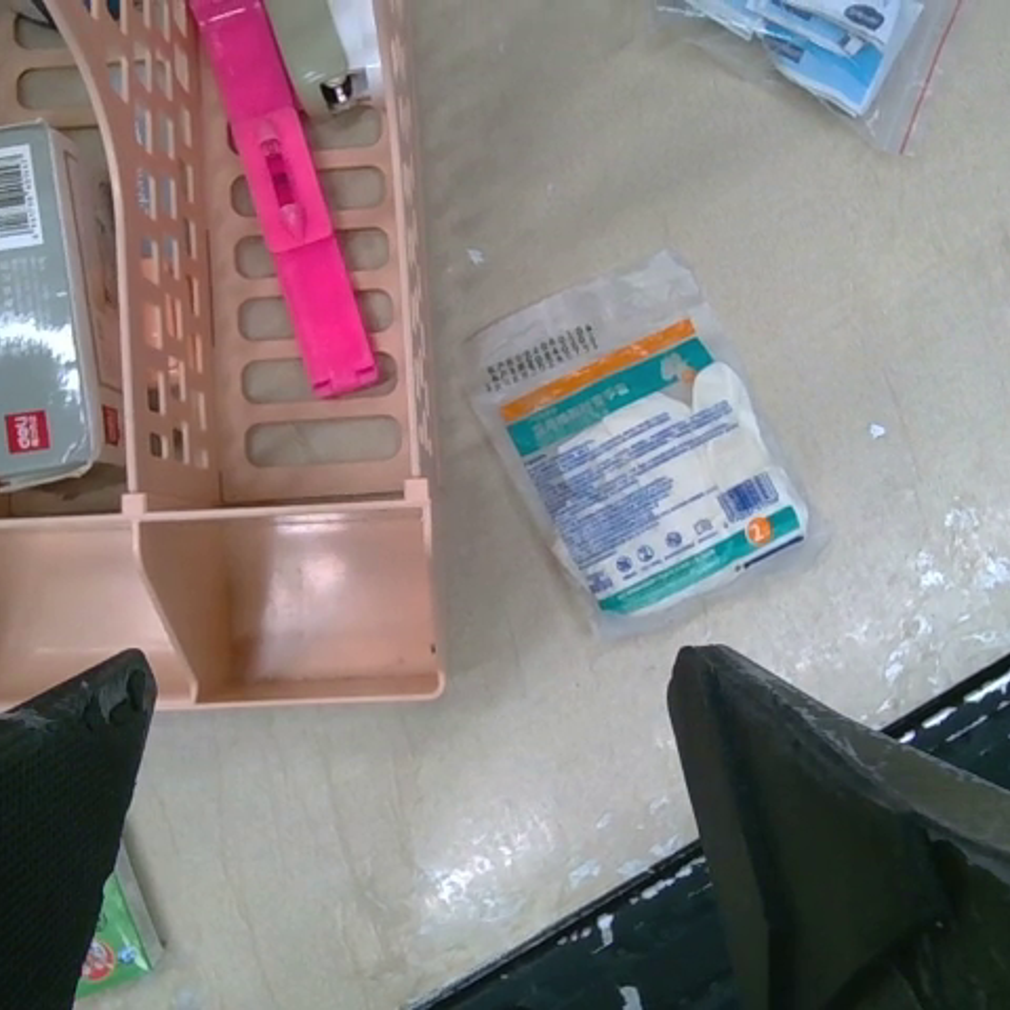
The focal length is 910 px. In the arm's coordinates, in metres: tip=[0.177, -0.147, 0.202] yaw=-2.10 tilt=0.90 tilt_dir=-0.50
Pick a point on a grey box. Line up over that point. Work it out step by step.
Grey box: at (32, 198)
Going straight down, the gripper lands at: (467, 616)
Offset right in the image: about -0.136 m
Offset up in the image: about 0.132 m
Image right, in the arm's axes = (cos(yaw), sin(yaw)) = (cos(-2.10), sin(-2.10)) = (-0.505, -0.863)
Image up, in the arm's axes = (-sin(yaw), cos(yaw)) = (0.863, -0.505)
Move = offset right * image right + offset up * image up = -0.136 * (-0.505, -0.863) + 0.132 * (0.863, -0.505) = (0.183, 0.051) m
Target = tip + move = (0.177, -0.147) + (0.183, 0.051) = (0.360, -0.096) m
Length of the move = sqrt(0.183^2 + 0.051^2) = 0.190 m
Lined up before moving (within 0.02 m)? 0.190 >= 0.02, so no
